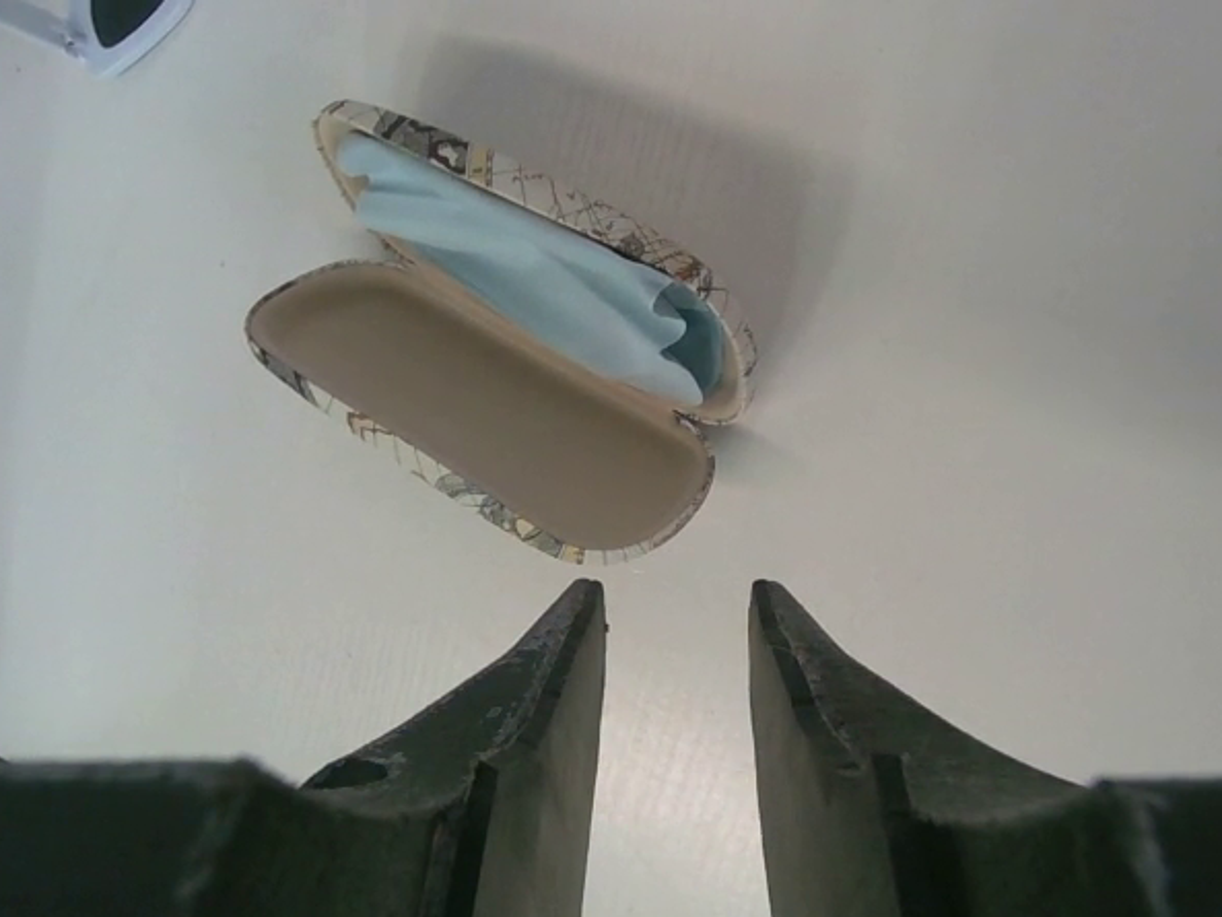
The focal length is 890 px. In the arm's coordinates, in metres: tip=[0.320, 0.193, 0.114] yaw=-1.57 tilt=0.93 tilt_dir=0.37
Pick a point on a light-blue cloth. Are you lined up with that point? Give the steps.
Light-blue cloth: pixel (596, 303)
Where the gripper would land if lowered vertically: (847, 540)
Error right in the image ≈ -0.059 m
Error up in the image ≈ 0.064 m
Image right, in the arm's axes = (cos(yaw), sin(yaw)) = (cos(-1.57), sin(-1.57)) = (0.001, -1.000)
Image up, in the arm's axes = (-sin(yaw), cos(yaw)) = (1.000, 0.001)
Move = error right × image right + error up × image up = -0.059 × (0.001, -1.000) + 0.064 × (1.000, 0.001) = (0.064, 0.059) m
New position = tip + move = (0.320, 0.193) + (0.064, 0.059) = (0.384, 0.252) m
Distance to move = √(0.064² + 0.059²) = 0.087 m
Lined up (within 0.02 m)? 0.087 ≥ 0.02, so no
